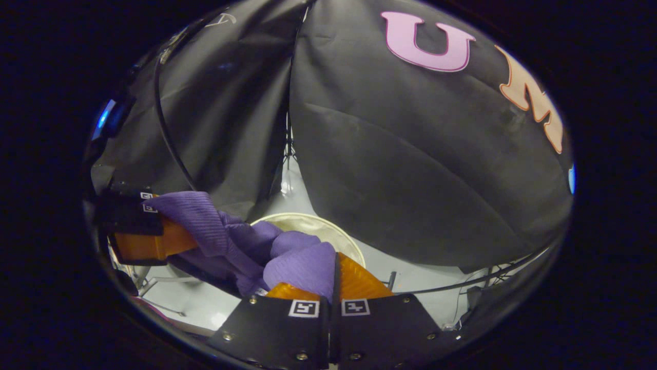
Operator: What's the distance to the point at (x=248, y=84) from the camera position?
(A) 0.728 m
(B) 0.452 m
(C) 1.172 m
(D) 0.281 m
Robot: (B) 0.452 m
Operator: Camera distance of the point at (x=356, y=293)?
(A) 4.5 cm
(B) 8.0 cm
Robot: (B) 8.0 cm
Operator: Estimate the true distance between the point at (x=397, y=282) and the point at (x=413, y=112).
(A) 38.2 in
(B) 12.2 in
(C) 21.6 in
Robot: (A) 38.2 in
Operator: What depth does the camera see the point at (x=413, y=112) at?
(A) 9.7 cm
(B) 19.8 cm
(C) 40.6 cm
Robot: (C) 40.6 cm
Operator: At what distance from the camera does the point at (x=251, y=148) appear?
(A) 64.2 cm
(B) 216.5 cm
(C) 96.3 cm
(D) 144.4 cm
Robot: (A) 64.2 cm
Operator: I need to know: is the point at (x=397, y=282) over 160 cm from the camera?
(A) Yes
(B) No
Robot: (B) No
